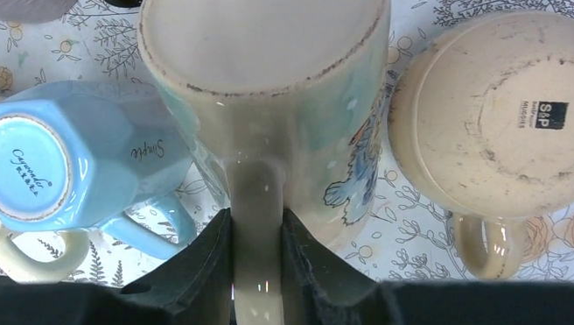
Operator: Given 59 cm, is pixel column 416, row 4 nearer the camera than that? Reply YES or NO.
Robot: YES
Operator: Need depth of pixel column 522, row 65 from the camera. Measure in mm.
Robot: 155 mm
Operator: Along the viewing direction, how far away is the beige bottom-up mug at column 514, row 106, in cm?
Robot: 15.8 cm
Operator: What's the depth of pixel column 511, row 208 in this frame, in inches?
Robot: 6.8 in
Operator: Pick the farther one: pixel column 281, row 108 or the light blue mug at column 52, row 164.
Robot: the light blue mug at column 52, row 164
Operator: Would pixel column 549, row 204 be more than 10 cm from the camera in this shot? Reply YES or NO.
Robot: YES
